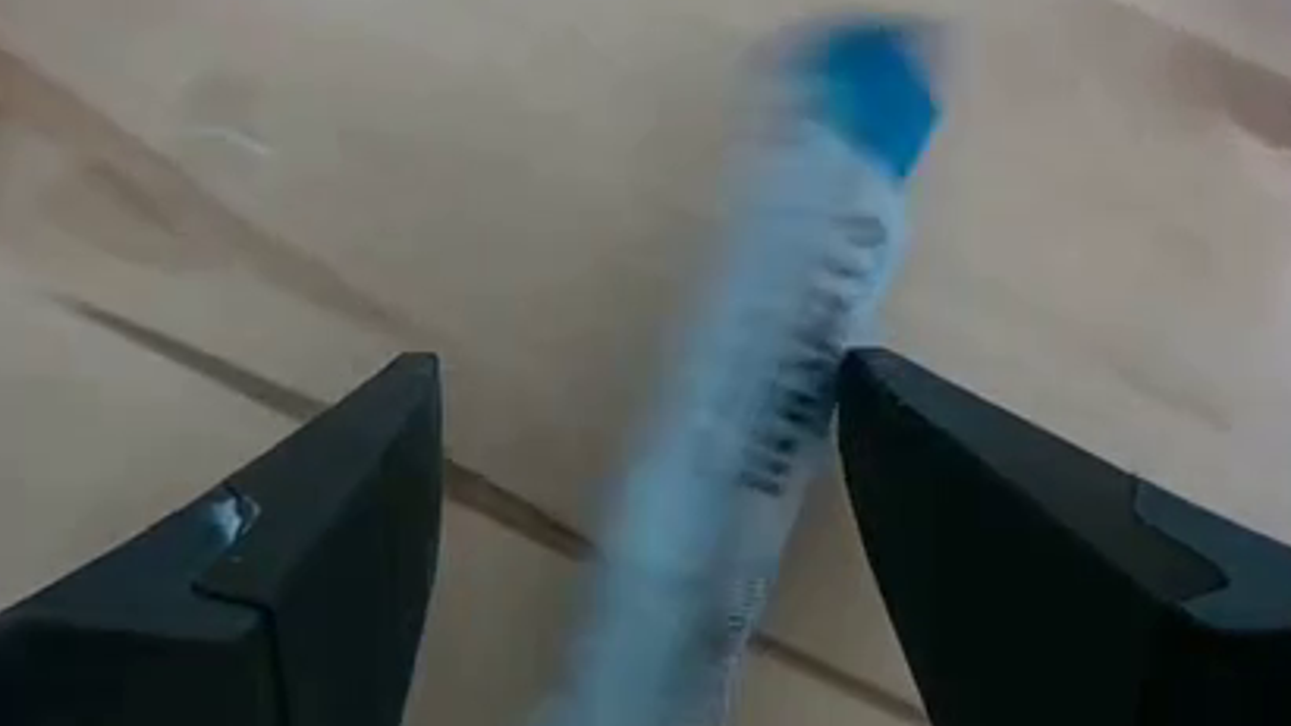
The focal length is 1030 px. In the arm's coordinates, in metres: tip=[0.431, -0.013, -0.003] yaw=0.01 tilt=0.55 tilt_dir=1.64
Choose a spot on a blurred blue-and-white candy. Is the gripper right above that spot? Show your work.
Blurred blue-and-white candy: pixel (783, 350)
Where the gripper would land: (676, 408)
Offset right in the image ≈ 0.011 m
Offset up in the image ≈ 0.006 m
Image right, in the arm's axes = (cos(yaw), sin(yaw)) = (cos(0.01), sin(0.01)) = (1.000, 0.010)
Image up, in the arm's axes = (-sin(yaw), cos(yaw)) = (-0.010, 1.000)
Move = offset right × image right + offset up × image up = 0.011 × (1.000, 0.010) + 0.006 × (-0.010, 1.000) = (0.011, 0.006) m
New position = tip + move = (0.431, -0.013) + (0.011, 0.006) = (0.442, -0.007) m
Length of the move = √(0.011² + 0.006²) = 0.013 m
Lined up (within 0.02 m)? 0.013 < 0.02, so yes
